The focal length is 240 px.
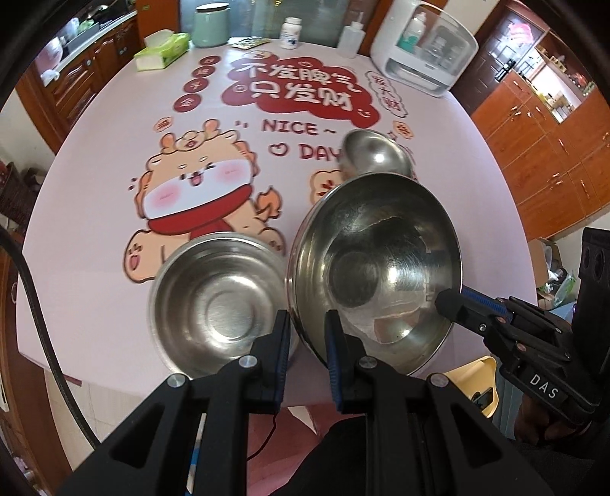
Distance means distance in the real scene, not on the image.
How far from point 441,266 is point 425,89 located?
70.6cm

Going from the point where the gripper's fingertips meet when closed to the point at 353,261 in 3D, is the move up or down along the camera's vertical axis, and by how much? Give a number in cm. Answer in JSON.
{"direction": "up", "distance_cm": 3.3}

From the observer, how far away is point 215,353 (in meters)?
0.21

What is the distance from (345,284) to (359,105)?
432 millimetres

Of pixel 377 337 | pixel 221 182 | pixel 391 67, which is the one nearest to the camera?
pixel 377 337

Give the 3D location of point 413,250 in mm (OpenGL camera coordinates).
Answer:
(81, 6, -159)

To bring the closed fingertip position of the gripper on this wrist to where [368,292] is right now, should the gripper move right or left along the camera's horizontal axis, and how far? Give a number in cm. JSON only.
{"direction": "right", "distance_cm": 4.8}

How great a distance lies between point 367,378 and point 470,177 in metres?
0.56

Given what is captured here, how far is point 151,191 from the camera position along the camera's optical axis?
0.868ft

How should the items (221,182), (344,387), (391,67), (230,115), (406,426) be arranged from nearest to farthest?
(406,426), (344,387), (221,182), (230,115), (391,67)

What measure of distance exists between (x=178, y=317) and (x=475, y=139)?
85.1 cm

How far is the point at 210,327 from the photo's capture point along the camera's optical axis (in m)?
0.23

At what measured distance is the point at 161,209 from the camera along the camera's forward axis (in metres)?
0.26

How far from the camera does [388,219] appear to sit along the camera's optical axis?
0.15 meters

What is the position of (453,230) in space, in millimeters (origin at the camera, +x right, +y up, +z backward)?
(102, 19, -135)

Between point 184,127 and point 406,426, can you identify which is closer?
point 406,426

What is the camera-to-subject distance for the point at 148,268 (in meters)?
0.24

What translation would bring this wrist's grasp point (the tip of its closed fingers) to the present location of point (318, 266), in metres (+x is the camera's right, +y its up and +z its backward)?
(0.010, 0.030, -0.021)

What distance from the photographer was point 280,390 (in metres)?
0.07

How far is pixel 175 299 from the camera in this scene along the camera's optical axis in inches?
8.07

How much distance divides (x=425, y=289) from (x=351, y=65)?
0.66 metres

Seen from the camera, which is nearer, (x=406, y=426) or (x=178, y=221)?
(x=406, y=426)

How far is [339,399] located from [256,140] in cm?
35.2

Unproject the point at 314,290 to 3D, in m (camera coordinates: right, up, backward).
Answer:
(0.007, -0.020, -0.149)

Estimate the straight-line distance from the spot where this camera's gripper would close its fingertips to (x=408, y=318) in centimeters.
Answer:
8.0

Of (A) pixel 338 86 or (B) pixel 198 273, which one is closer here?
(B) pixel 198 273

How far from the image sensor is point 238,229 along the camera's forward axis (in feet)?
0.91
